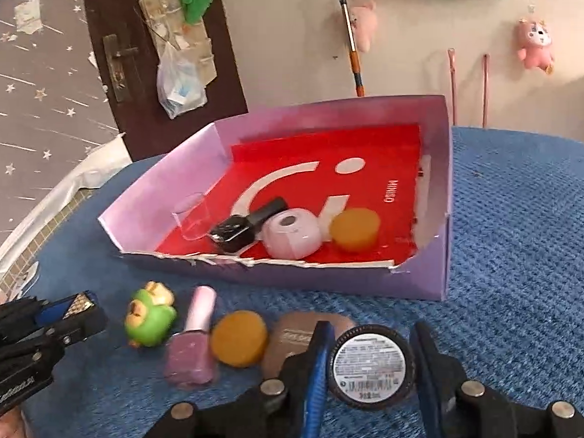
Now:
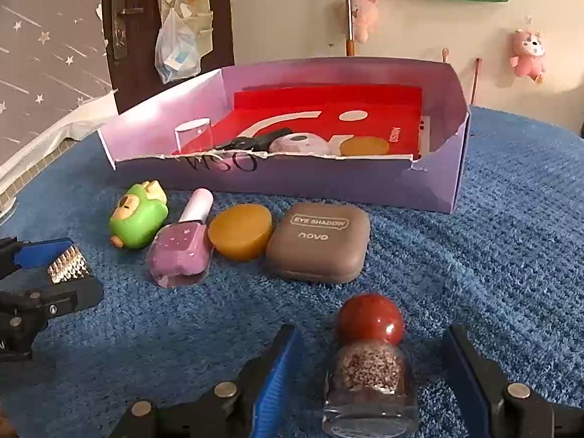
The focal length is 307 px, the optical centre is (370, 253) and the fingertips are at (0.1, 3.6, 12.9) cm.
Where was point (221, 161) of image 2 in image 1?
[214, 265]
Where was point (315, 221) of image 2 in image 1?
[303, 337]
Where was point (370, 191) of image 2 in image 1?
[357, 288]
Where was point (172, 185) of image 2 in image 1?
[177, 274]
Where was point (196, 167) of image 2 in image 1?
[193, 266]
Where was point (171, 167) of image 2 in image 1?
[170, 264]
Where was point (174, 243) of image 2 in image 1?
[183, 356]
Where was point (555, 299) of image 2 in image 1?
[539, 398]
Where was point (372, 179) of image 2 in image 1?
[355, 282]
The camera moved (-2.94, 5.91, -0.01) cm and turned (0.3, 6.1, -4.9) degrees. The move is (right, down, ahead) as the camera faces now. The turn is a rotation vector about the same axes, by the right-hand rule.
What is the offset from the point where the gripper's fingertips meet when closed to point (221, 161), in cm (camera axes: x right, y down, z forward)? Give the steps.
In image 1: (214, 265)
Lens distortion: too large to triangulate
Estimated depth ≈ 17.9 cm
Right of the camera ≈ -9.8 cm
Down from the camera ≈ -6.0 cm
From the fingertips = (right, down, depth) − fingertips = (-9.8, -6.0, 17.9) − (0.1, 3.6, 12.9) = (-9.9, -9.6, 5.0) cm
Between the fingers? no
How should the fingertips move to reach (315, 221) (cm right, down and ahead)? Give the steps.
In image 1: (303, 337)
Lens distortion: small
With the camera's turn undone = (303, 337) rotated by (-0.3, -6.1, 4.9) degrees = (260, 334)
Shift in y = 334 − 221 = 113 px
Pixels from centre = 334 − 253 = 81 px
Depth = (focal length × move down − pixels from centre × move ahead) / shift = (307 × 5.91 − 81 × (-0.01)) / 113 = (1814.37 − (-0.81)) / 113 = 1815.18 / 113 = 16.1 cm
Right of the camera = (x − centre x) × depth / focal length = (315 − 370) × 16.1 / 307 = -2.9 cm
Down from the camera = (y − centre y) × depth / focal length = (221 − 253) × 16.1 / 307 = -1.7 cm
From the fingertips = (right, down, depth) − fingertips = (-2.9, -1.7, 16.1) − (0.1, 3.6, 12.9) = (-3.0, -5.3, 3.2) cm
Between the fingers? no
